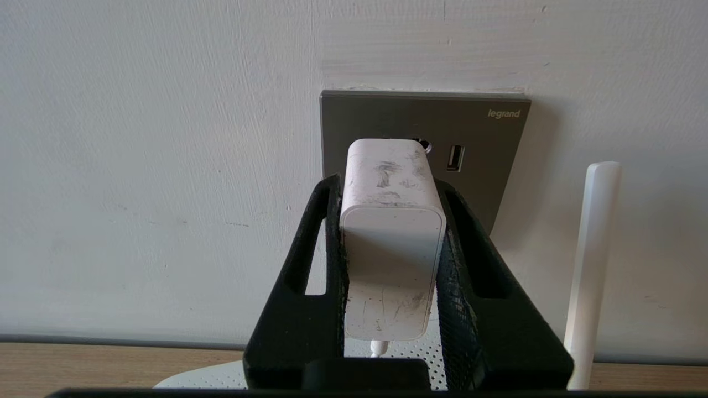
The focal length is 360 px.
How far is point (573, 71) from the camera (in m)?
0.148
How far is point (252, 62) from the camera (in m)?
0.153
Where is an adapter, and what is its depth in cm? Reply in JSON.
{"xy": [393, 237], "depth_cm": 10.0}
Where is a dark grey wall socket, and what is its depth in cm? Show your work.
Pixel: (480, 144)
Endpoints: (320, 106), (511, 166)
Apparent span = sqrt((511 - 320)^2 + (166 - 106)^2) = 200 px
Actual span: about 9.1 cm
Depth = focal length * actual span / apparent span = 360 * 9.1 / 200 = 16.4 cm
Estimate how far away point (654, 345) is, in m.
0.251
